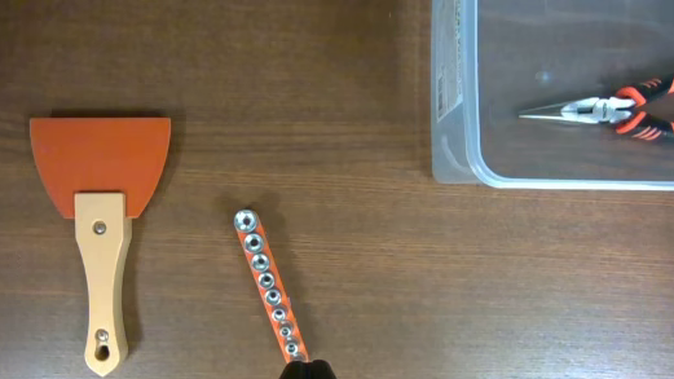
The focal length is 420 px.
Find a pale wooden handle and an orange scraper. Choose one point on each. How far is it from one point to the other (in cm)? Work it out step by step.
Pale wooden handle: pixel (101, 221), depth: about 29.3 cm
Orange scraper: pixel (98, 154), depth: about 29.3 cm
Gap across the image: about 4.7 cm
Depth gap = 29.3 - 29.3 = 0.0 cm
Distance = sqrt(gap across the image^2 + depth gap^2) = sqrt(4.7^2 + 0.0^2) = 4.7 cm
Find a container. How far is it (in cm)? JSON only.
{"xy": [527, 53], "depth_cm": 31.5}
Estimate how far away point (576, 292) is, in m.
0.319
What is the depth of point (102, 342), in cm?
29.6
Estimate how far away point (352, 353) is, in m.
0.315
